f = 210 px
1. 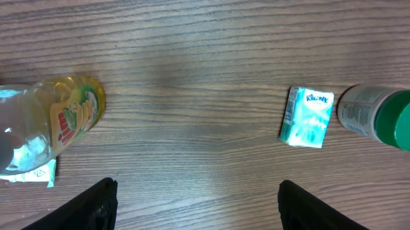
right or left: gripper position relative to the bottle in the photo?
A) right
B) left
A)
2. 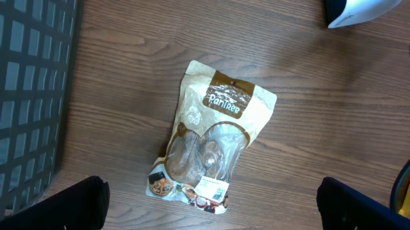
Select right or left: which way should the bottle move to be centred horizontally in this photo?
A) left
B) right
A)
